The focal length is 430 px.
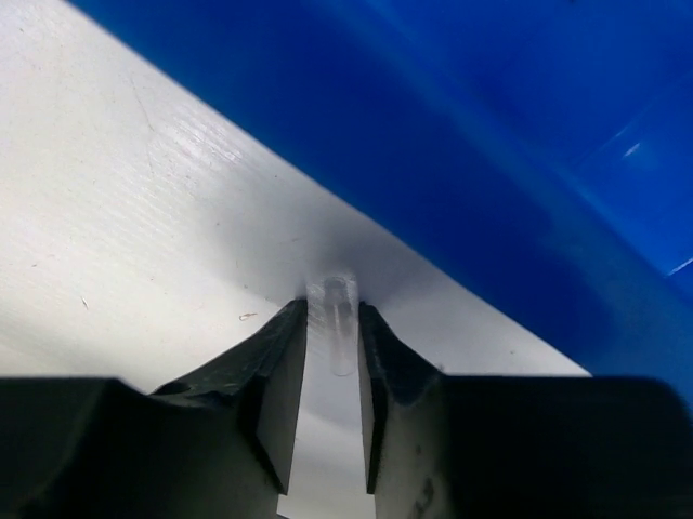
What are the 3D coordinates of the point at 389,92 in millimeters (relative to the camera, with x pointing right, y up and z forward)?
(11, 44, 110)

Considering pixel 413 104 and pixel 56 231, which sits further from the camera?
pixel 56 231

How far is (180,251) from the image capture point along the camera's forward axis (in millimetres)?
139

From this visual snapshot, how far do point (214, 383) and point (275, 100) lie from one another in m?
0.074

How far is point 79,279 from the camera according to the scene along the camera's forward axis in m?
0.146

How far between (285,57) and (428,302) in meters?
0.089

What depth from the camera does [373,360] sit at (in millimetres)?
92

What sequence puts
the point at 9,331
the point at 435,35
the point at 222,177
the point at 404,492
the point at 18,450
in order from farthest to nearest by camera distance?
the point at 9,331 → the point at 222,177 → the point at 435,35 → the point at 404,492 → the point at 18,450

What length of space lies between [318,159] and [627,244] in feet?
0.320

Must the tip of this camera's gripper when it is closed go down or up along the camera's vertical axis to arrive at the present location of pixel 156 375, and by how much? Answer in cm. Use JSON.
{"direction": "down", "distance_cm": 2.9}

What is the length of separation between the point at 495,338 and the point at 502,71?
9.3 cm

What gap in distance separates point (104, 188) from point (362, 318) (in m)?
0.087

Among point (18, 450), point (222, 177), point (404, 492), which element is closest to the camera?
point (18, 450)

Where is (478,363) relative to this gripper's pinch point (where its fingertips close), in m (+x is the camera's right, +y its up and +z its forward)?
(0.057, -0.022, 0.015)

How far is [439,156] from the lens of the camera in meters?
0.119

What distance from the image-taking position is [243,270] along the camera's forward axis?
0.143 metres

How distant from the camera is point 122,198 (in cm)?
12.9

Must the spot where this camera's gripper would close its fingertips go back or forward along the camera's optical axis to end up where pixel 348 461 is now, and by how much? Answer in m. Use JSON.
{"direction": "forward", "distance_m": 0.051}

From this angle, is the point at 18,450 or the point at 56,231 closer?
the point at 18,450

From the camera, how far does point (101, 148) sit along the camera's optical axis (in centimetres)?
12.1

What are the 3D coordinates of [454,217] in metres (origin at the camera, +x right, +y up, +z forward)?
(0.033, 0.014, 0.130)

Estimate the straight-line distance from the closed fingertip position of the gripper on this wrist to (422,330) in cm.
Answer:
3.5

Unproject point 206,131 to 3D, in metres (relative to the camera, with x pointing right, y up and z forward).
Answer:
(-0.039, 0.037, 0.118)

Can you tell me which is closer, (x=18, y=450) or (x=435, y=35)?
(x=18, y=450)

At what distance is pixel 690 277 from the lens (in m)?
0.133

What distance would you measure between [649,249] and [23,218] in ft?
0.645

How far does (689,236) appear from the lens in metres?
0.127
